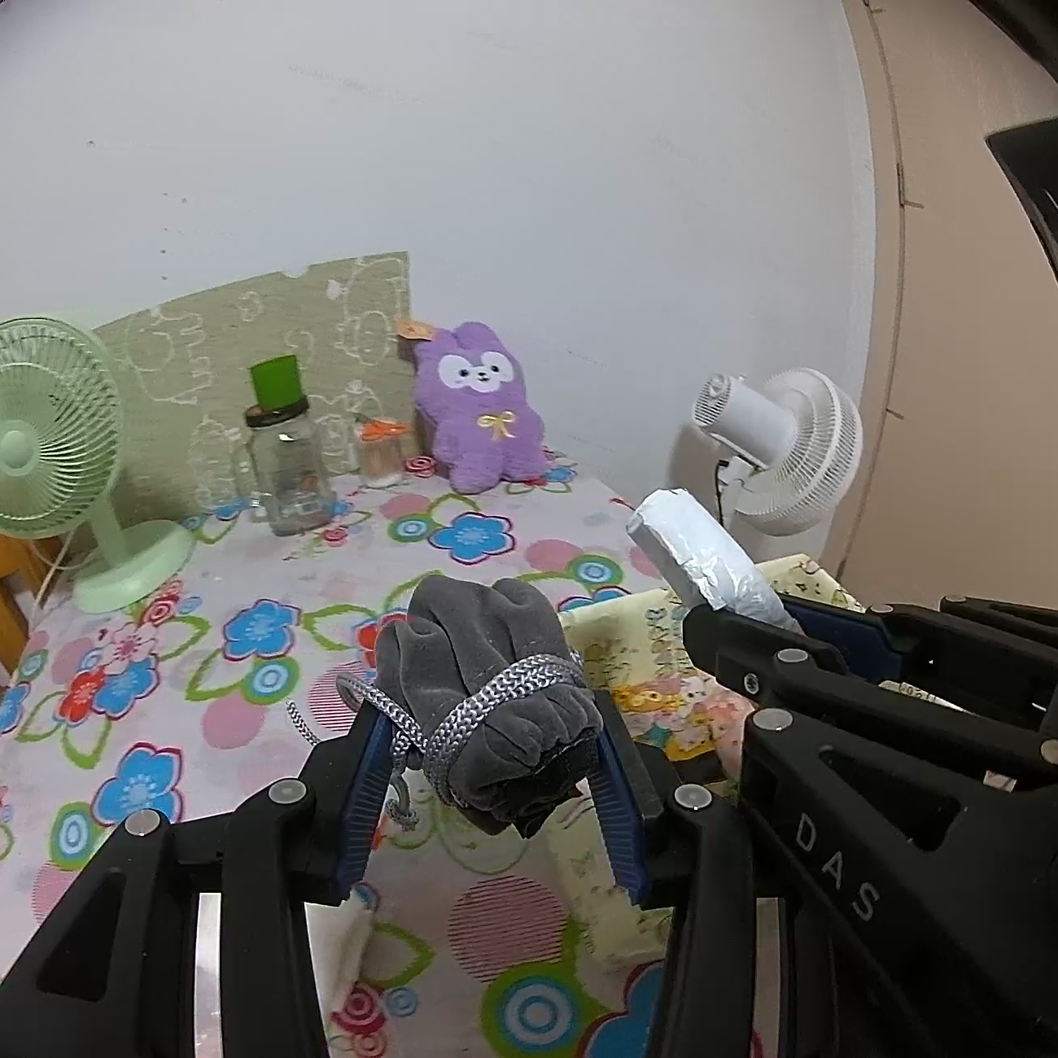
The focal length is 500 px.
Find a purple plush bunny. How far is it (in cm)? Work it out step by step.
Position in the image: (469, 391)
Opposite edges: (432, 422), (524, 391)
Size in pixels = √((524 − 432)² + (422 − 391)²) = 97 px
True size ≈ 11.5 cm
Depth = focal length × true size / size in pixels = 500 × 11.5 / 97 = 59.3 cm
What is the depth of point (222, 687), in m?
0.338
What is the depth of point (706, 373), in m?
0.773
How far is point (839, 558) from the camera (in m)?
1.096
